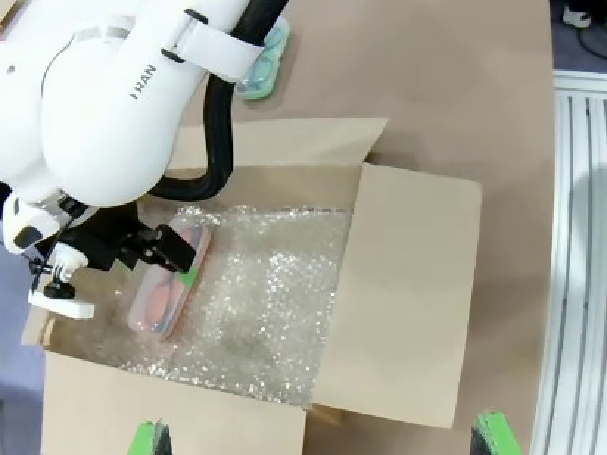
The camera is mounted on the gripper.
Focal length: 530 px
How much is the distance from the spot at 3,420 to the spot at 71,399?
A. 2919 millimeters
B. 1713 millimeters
B.

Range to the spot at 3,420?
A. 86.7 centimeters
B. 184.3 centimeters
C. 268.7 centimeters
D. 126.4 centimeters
B.

